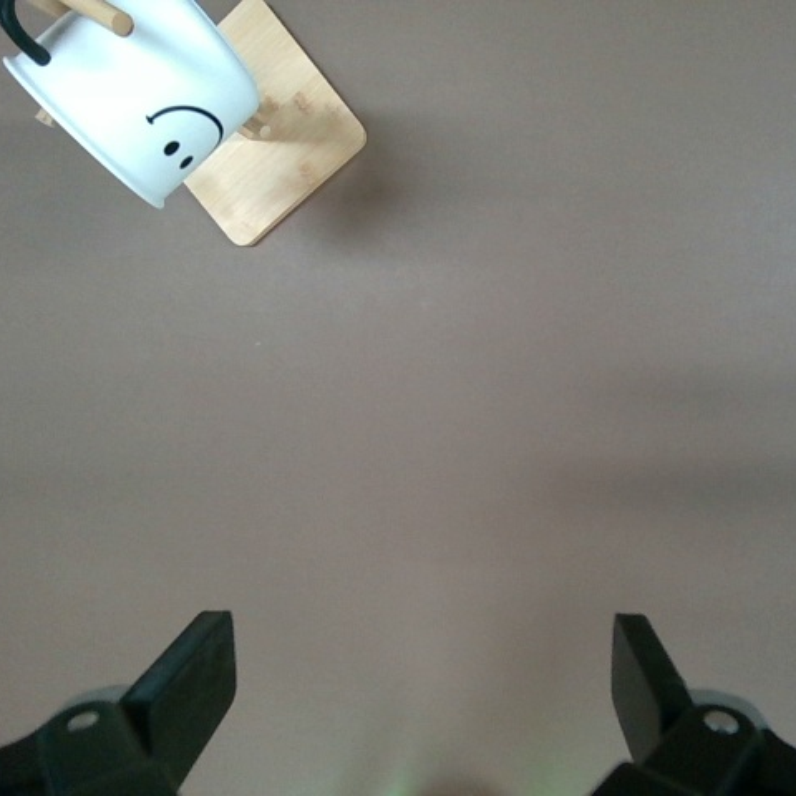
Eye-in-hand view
Q: Report the horizontal and vertical correction that brings the gripper in line with the black handle @ x=40, y=57. (Unit: cm)
A: left by 18.2 / up by 20.8
Q: Report the horizontal and vertical correction that brings the gripper in line with the cup @ x=151, y=98. (Unit: cm)
A: left by 14.1 / up by 19.7
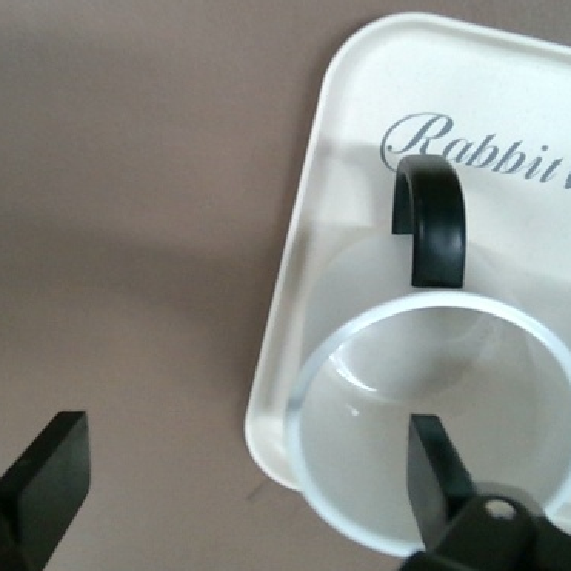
Q: Report the horizontal and vertical correction that brings the gripper in line with the black handle @ x=428, y=202. (Unit: cm)
A: right by 5.4 / up by 6.7
Q: Report the horizontal and vertical correction that brings the gripper in line with the cup @ x=414, y=330. (Unit: cm)
A: right by 6.8 / up by 0.7
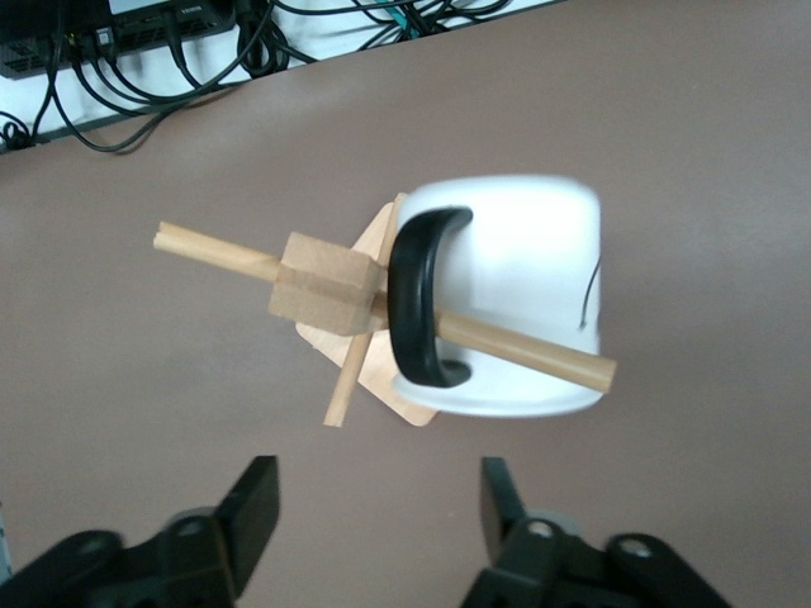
Q: Report the horizontal and vertical correction that brings the gripper in line with the black handle @ x=412, y=328. (Unit: cm)
A: right by 1.1 / up by 5.8
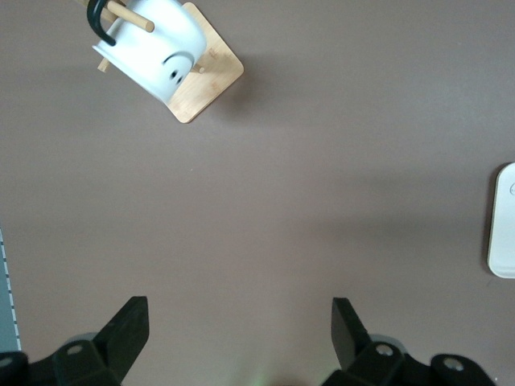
Q: Report the horizontal and vertical correction that brings the gripper in line with the black handle @ x=93, y=16. (Unit: cm)
A: left by 14.0 / up by 21.4
